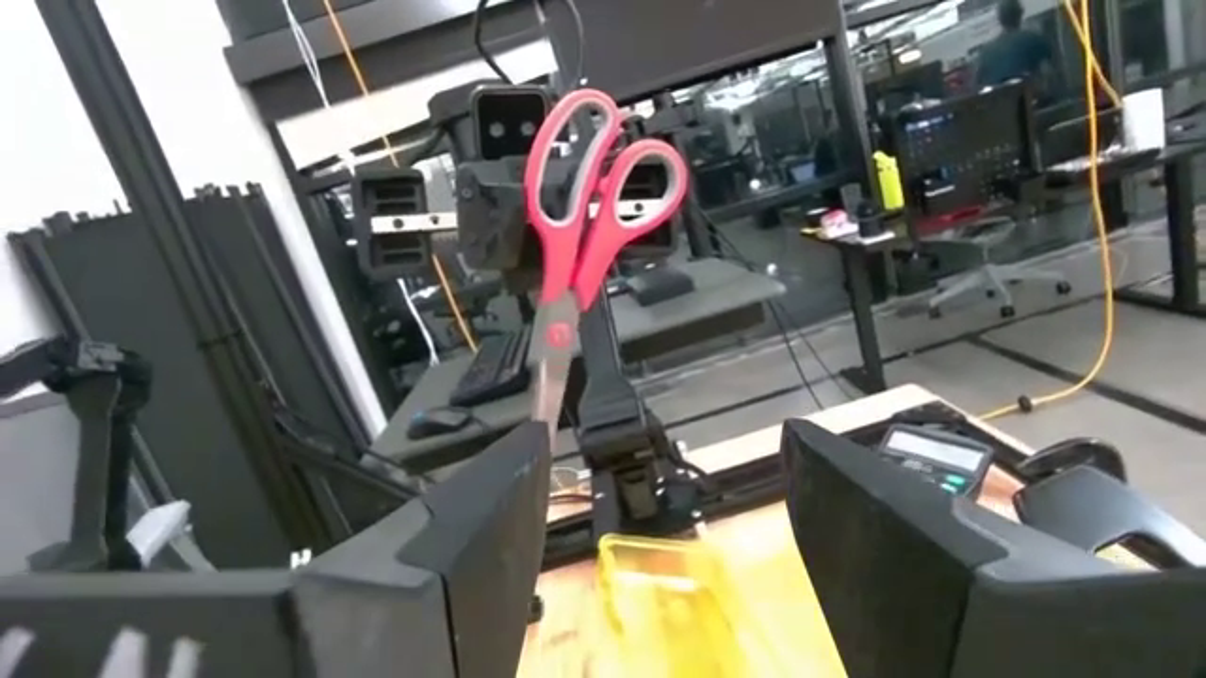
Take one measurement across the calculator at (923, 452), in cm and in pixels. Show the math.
True size ≈ 10.8 cm
Edge pixels: (882, 439), (985, 474)
Size in pixels = √((985 − 882)² + (474 − 439)²) = 109 px
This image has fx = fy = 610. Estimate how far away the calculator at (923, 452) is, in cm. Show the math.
Depth = focal length × true size ÷ size in pixels = 610 × 10.8 ÷ 109 = 60.4 cm
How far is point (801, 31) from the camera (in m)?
3.304
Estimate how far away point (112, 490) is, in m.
0.647
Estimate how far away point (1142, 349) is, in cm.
245.1
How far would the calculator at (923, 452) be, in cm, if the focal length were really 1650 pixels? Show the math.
Depth = focal length × true size ÷ size in pixels = 1650 × 10.8 ÷ 109 = 163.5 cm
